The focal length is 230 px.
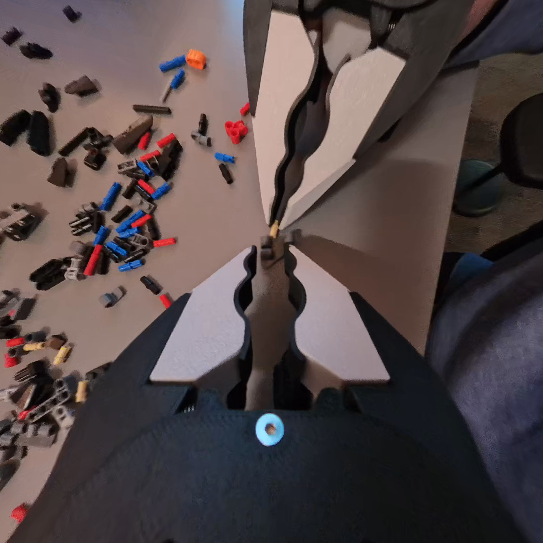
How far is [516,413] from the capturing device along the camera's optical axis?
13.3 centimetres

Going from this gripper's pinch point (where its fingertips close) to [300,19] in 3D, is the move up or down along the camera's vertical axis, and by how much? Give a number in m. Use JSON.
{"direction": "up", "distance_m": 0.098}

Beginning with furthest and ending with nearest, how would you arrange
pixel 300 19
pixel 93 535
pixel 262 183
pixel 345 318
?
pixel 262 183
pixel 300 19
pixel 345 318
pixel 93 535

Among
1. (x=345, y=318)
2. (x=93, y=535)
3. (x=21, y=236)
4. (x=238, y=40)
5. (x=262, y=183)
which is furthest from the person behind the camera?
(x=238, y=40)

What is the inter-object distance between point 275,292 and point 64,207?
180 mm

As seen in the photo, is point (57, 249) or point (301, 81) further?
point (57, 249)

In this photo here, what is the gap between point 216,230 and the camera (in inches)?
6.71

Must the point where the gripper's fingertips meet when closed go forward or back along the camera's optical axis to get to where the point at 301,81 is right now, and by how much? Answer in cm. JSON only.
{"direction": "back", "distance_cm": 4.2}

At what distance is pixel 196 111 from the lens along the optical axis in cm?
18.8

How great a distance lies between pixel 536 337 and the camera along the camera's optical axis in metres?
0.135

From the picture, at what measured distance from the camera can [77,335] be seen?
16.2 centimetres

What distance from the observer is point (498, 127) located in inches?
38.58

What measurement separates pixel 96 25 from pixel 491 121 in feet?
4.669

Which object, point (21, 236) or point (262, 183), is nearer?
point (262, 183)

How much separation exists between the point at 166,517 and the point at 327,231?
15.7 centimetres

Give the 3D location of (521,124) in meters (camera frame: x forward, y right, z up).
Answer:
(0.162, 0.178, 0.104)

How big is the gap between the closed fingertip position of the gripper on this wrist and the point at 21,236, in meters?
0.192

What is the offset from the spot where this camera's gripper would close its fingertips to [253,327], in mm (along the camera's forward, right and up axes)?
(6, -12, -54)

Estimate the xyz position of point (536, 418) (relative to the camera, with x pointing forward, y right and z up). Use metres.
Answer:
(0.126, 0.147, -0.081)

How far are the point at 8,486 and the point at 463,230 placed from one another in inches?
49.85

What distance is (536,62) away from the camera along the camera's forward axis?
40.37 inches

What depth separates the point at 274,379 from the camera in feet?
0.495

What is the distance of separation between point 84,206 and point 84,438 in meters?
0.179

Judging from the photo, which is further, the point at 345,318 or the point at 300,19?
the point at 300,19

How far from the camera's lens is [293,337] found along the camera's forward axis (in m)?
0.075

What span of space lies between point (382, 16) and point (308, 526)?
15.8cm

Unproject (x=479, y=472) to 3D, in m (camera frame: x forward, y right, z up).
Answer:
(0.046, 0.042, -0.041)
